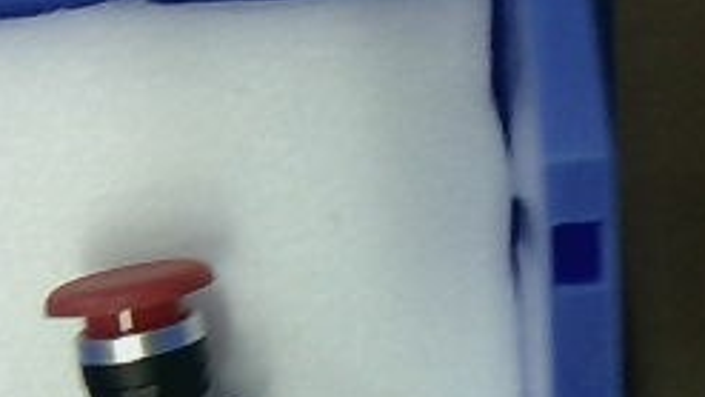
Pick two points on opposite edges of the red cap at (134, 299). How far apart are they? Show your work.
Real size ~ 3.6 cm
Endpoints: (50, 316), (210, 284)
Apparent size = sqrt((210 - 50)**2 + (316 - 284)**2) = 163 px
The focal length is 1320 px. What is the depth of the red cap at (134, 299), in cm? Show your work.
Depth = focal length * real size / apparent size = 1320 * 3.6 / 163 = 29.2 cm
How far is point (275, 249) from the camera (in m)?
0.32
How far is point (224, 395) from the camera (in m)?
0.33
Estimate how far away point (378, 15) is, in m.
0.31
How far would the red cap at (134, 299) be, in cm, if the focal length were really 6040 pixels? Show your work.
Depth = focal length * real size / apparent size = 6040 * 3.6 / 163 = 133.4 cm
